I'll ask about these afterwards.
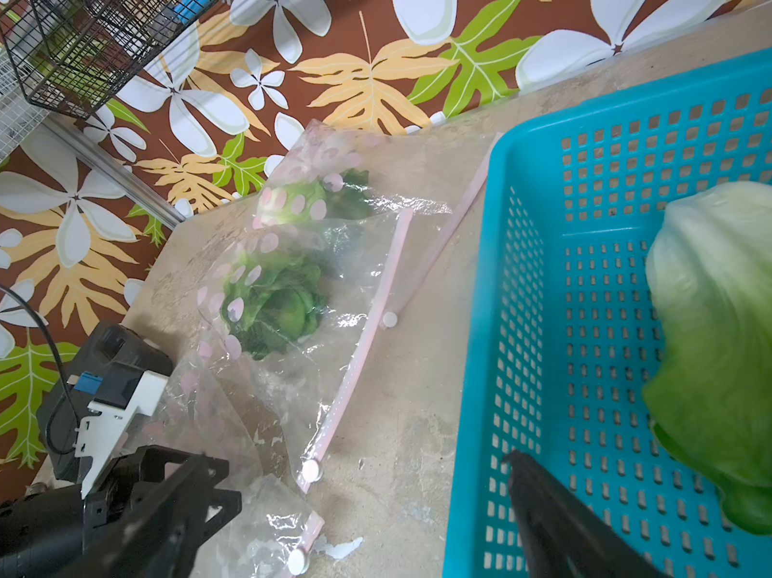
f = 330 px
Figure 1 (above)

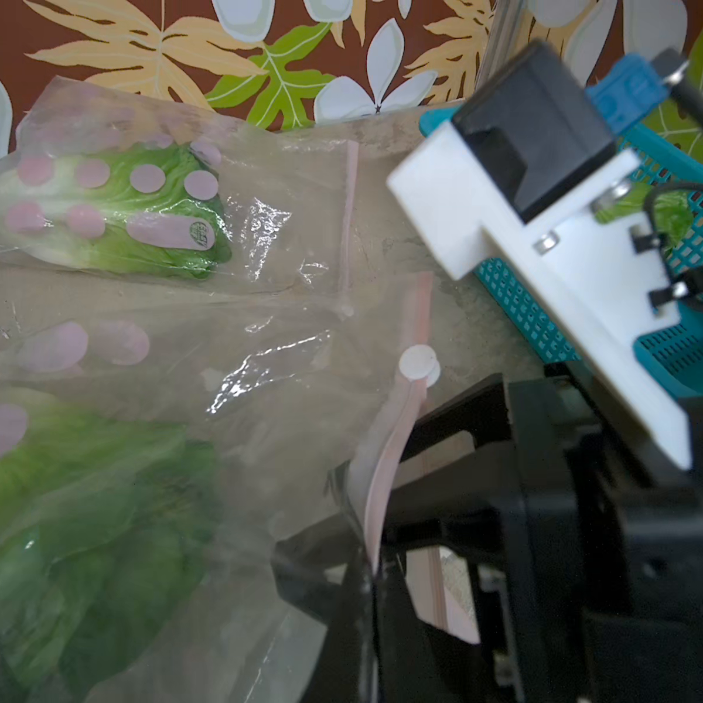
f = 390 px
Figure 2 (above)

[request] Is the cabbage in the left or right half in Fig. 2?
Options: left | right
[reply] left
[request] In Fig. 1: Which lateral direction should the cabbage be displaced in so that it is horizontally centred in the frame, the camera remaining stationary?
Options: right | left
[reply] left
